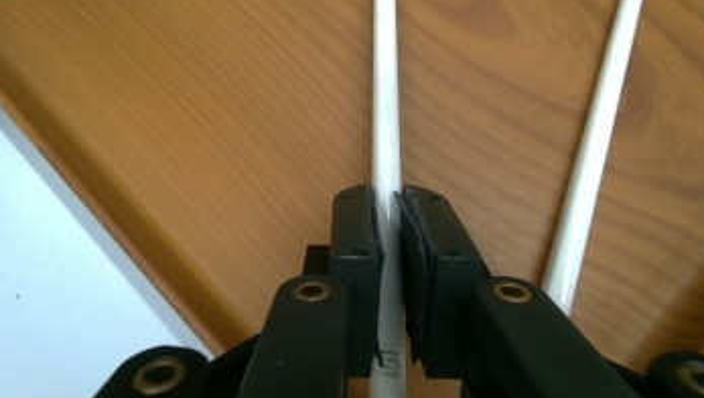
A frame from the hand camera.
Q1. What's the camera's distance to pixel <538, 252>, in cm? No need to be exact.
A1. 11

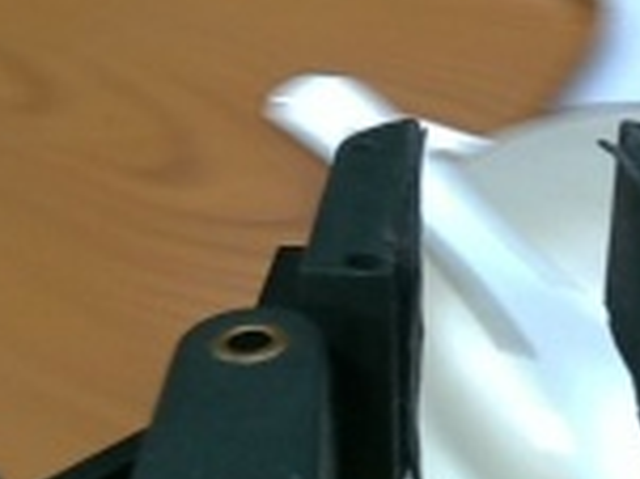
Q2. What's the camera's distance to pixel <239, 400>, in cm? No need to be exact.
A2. 7

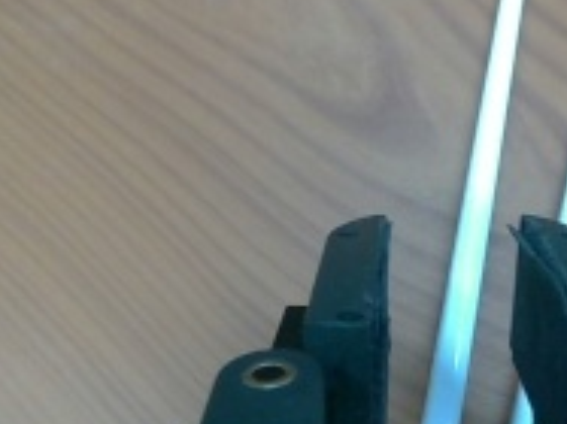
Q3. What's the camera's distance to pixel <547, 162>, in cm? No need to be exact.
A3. 14

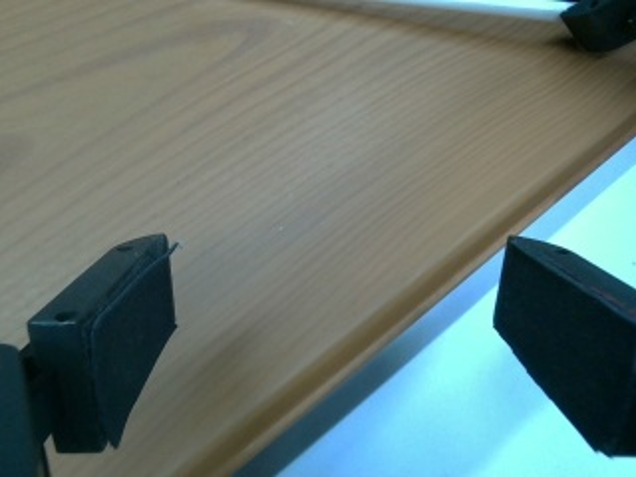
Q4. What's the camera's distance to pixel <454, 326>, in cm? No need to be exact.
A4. 13

